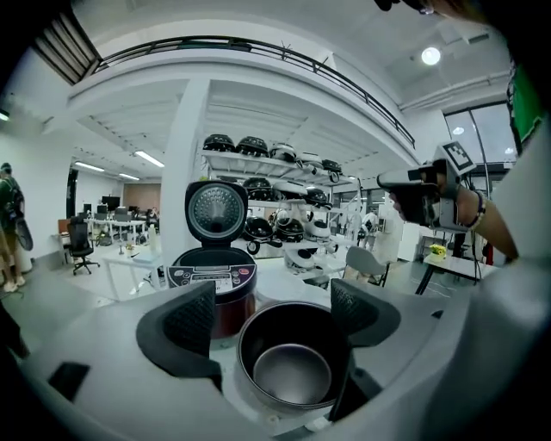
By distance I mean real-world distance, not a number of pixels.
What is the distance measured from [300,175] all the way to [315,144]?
151.8 cm

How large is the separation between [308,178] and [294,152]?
599 millimetres

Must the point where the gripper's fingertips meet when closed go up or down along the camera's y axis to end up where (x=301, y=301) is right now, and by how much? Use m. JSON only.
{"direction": "down", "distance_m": 0.152}

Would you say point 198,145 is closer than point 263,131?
Yes

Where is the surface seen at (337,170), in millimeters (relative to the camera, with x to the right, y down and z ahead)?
(780, -610, 1468)

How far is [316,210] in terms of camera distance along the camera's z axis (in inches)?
54.77

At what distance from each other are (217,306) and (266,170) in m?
1.58

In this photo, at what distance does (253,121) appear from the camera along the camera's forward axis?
194.7 cm

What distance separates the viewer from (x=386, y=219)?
3.46 m

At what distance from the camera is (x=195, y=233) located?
498mm

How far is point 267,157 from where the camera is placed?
122.3 cm

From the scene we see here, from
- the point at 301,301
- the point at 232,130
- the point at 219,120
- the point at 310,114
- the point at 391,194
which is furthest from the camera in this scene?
the point at 232,130

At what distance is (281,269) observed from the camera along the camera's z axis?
1601 millimetres

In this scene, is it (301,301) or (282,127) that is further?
(282,127)

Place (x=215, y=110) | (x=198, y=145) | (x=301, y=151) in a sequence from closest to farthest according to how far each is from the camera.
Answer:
(x=198, y=145)
(x=215, y=110)
(x=301, y=151)

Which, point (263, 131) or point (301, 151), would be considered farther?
point (301, 151)

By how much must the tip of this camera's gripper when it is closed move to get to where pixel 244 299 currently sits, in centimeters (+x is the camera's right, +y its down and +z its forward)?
(-7.5, 12.4, 15.3)

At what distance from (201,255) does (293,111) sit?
7.280 feet

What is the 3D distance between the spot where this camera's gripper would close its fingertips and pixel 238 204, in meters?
0.49

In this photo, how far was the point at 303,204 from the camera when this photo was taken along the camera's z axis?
1330 millimetres

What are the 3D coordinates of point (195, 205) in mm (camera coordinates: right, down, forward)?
(-324, -61, 488)

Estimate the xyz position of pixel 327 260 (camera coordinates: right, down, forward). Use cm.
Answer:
(80.9, 62.1, 187.7)

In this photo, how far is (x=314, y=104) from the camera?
1201 mm

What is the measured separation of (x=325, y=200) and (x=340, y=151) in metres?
2.18

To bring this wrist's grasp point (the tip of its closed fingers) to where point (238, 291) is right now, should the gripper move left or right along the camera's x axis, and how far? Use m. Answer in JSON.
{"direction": "left", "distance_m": 0.083}

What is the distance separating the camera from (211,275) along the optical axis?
0.26 meters

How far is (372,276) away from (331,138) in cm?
250.2
